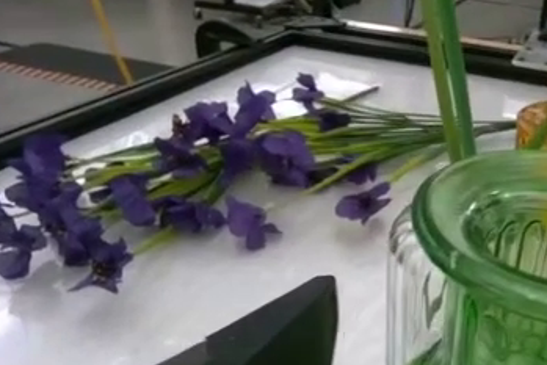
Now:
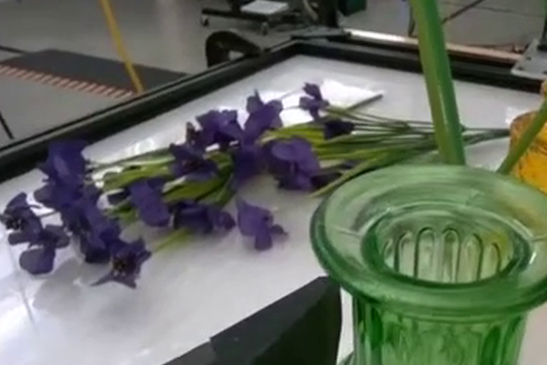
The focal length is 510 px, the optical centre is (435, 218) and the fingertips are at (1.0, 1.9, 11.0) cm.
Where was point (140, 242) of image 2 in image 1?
[121, 243]
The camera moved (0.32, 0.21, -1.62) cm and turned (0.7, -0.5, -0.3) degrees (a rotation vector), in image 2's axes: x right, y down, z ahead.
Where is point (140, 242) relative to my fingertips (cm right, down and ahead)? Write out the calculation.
Match in image 1: (121, 243)
Lens distortion: small
Without the rotation = (121, 243) rotated by (-0.7, 0.5, 0.3) degrees = (127, 247)
Parallax in x = 127 − 140 = -13 px
Pixels from centre = 127 − 435 = -308 px
Depth = (focal length × move right − pixels from centre × move ahead) ÷ parallax = (510 × 0.32 − (-308) × (-1.62)) ÷ (-13) = (163.2 − 498.96) ÷ (-13) = -335.76 ÷ (-13) = 25.8 cm
Right of the camera ≈ -15.1 cm
Down from the camera ≈ 1.2 cm
Offset = (right, down, depth) − fingertips = (-15.1, 1.2, 25.8) − (1.0, 1.9, 11.0) = (-16.1, -0.7, 14.8) cm
Is that point where the fingertips would close? no
